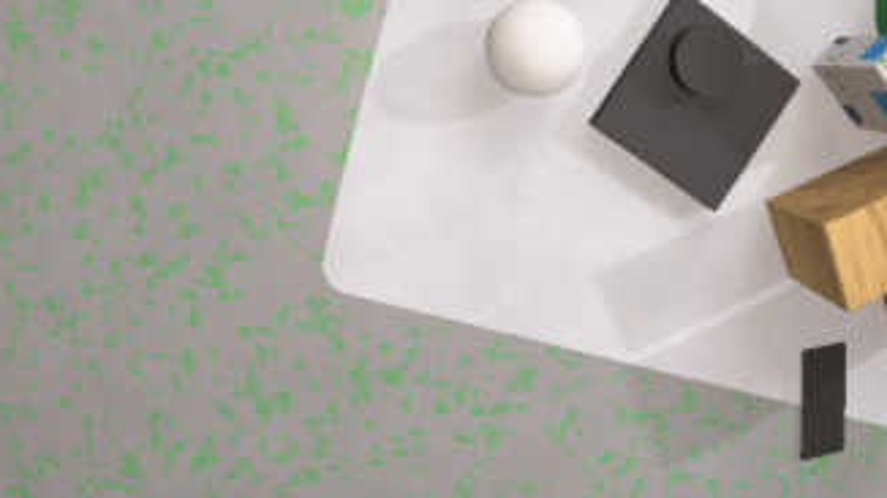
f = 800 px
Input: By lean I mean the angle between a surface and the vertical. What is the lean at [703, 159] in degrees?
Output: 90 deg
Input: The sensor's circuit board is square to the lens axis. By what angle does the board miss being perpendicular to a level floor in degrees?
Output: 78 deg
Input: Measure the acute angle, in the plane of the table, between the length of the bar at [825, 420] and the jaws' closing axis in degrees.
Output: 81 deg
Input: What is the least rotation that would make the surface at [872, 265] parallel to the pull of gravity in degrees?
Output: 90 deg
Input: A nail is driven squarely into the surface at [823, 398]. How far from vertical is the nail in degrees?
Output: 0 deg
